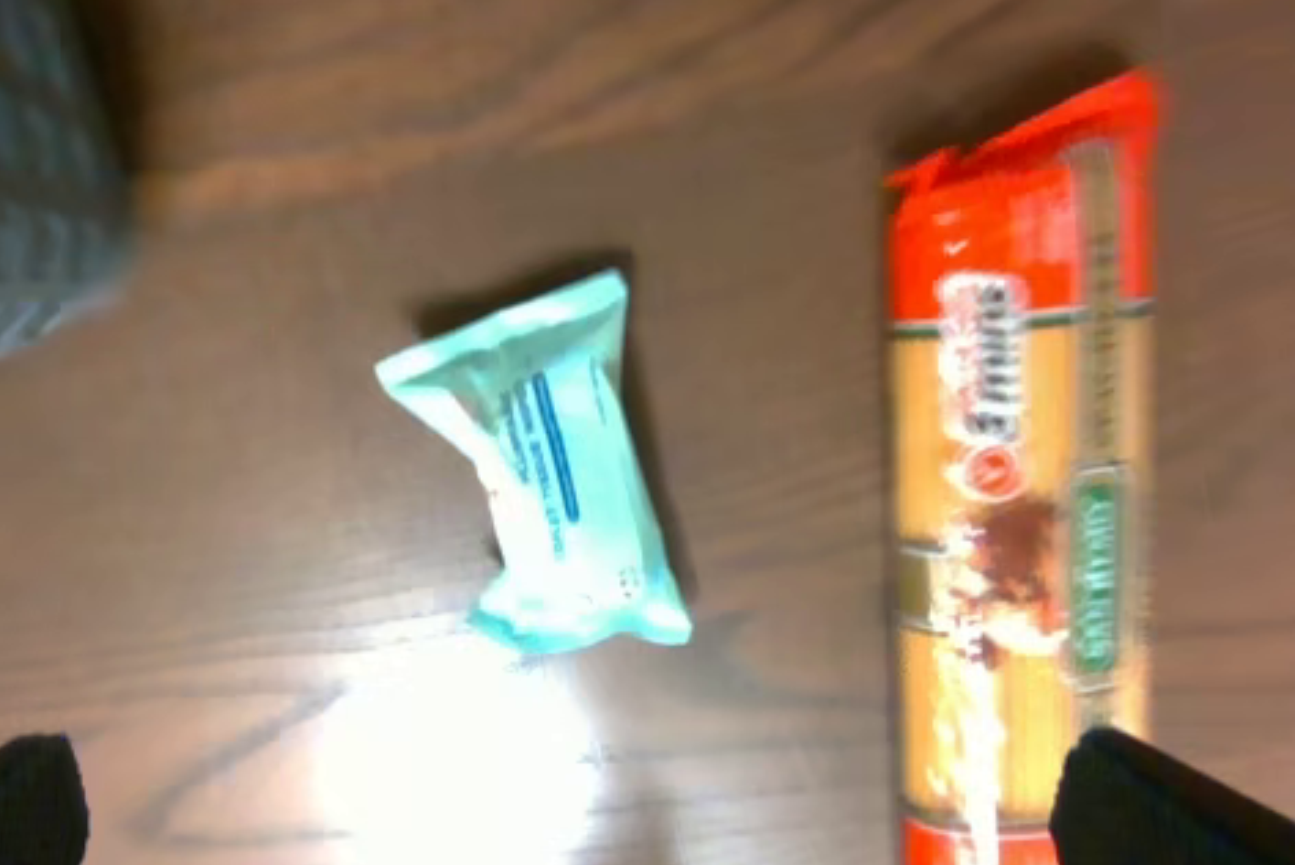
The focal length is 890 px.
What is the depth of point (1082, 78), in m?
0.30
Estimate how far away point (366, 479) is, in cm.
33.6
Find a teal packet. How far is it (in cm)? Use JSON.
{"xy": [550, 490], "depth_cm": 29.1}
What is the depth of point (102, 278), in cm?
30.9
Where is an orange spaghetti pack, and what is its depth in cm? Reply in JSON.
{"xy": [1030, 517], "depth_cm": 29.6}
